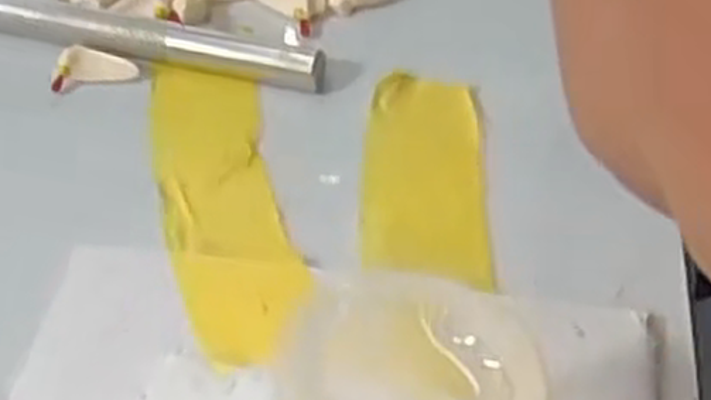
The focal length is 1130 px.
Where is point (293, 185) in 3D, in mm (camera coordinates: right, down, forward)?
(-11, -2, 194)

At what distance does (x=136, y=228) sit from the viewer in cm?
18.6

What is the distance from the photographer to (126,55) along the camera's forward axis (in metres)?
0.217

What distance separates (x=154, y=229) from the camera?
0.608 ft

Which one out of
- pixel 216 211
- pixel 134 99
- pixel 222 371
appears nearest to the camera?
pixel 222 371

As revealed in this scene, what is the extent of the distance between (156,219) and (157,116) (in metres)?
0.028

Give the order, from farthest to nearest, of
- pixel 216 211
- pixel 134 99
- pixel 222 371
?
pixel 134 99
pixel 216 211
pixel 222 371

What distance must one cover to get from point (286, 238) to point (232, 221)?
1.0 cm

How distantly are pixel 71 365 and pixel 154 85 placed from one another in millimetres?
69

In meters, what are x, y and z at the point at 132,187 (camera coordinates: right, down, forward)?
(-0.039, -0.002, 0.195)

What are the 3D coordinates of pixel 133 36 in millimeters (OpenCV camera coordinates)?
(-43, -32, 216)

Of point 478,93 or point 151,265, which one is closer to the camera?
point 151,265

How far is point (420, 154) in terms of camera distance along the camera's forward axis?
200 millimetres

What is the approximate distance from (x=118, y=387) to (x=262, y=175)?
0.167ft

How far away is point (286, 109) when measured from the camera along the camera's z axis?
20.9 cm

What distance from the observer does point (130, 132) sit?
20.5 cm

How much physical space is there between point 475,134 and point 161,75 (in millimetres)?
61

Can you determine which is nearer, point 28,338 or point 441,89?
point 28,338

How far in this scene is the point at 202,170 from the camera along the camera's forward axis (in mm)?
197

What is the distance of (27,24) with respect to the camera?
0.222 metres

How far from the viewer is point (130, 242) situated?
184mm

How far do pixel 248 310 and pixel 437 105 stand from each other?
0.059m

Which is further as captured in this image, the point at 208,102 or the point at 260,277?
the point at 208,102
